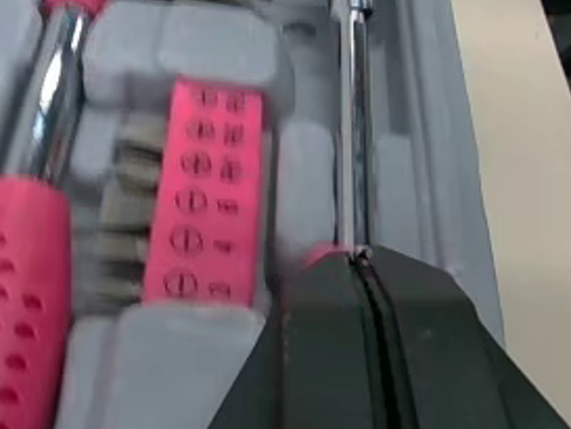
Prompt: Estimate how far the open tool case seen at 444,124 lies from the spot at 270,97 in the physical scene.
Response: 1.2 inches

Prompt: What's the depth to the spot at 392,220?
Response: 5.2 inches

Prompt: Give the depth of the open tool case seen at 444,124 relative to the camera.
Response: 5.6 inches

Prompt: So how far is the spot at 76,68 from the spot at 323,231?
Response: 2.2 inches

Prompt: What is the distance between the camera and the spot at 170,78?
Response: 5.7 inches

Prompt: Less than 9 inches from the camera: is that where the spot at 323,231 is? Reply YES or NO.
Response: YES

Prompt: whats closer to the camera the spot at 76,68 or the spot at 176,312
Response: The spot at 176,312

